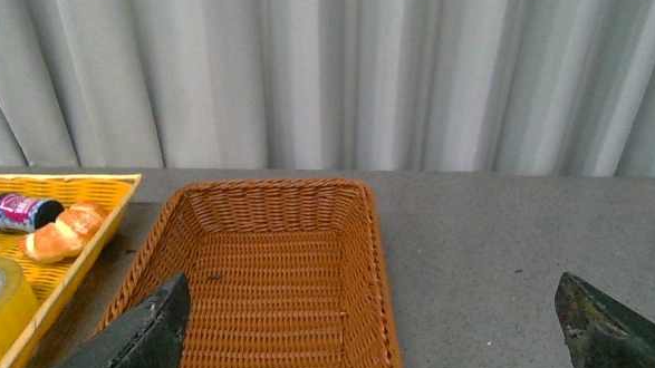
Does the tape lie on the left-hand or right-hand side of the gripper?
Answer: Left
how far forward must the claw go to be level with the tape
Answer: 20.4 cm
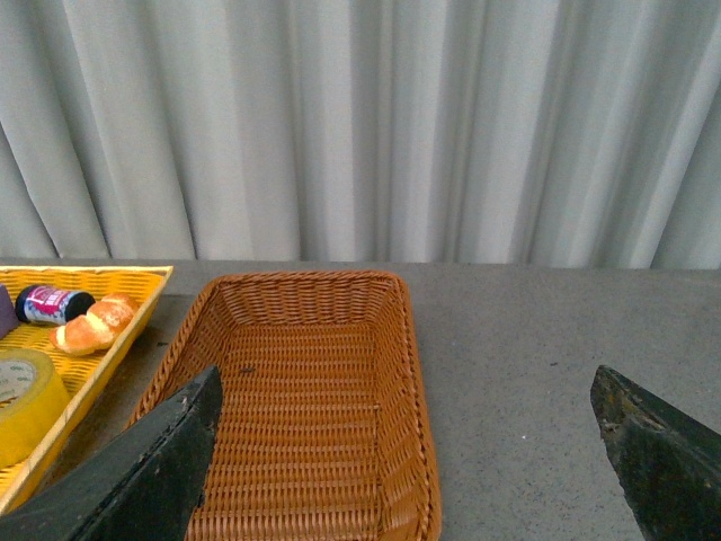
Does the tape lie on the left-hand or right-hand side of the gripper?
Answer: Left
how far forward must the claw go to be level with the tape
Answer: 20.5 cm
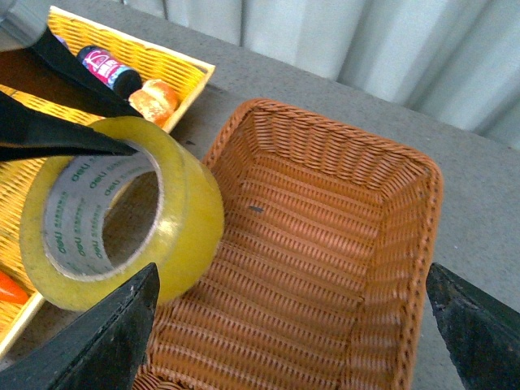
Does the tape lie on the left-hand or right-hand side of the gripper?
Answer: Left
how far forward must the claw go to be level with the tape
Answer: 11.5 cm
